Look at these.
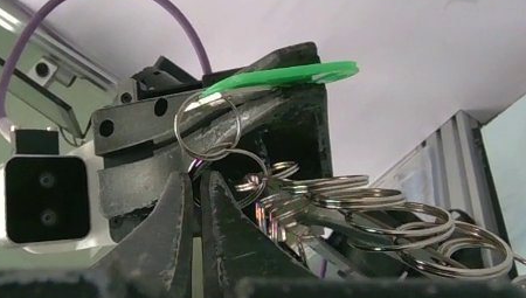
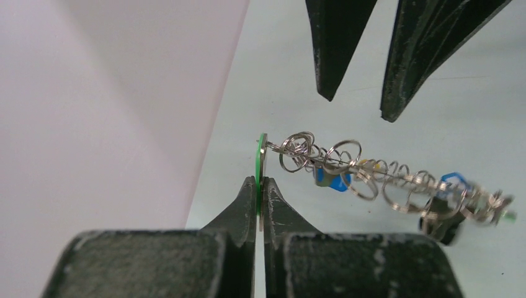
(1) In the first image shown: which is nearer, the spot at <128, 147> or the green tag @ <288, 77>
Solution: The green tag @ <288, 77>.
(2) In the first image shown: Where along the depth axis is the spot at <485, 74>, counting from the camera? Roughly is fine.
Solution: 28 in.
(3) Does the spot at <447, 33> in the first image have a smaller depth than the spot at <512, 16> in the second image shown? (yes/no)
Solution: No.
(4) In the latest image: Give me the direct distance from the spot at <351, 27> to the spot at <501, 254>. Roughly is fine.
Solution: 12 in.
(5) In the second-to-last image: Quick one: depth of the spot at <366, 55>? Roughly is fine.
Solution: 29 in.
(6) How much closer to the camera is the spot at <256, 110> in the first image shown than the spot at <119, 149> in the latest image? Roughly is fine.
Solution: 18 in.
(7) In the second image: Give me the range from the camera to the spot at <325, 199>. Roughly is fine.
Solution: 18 in.
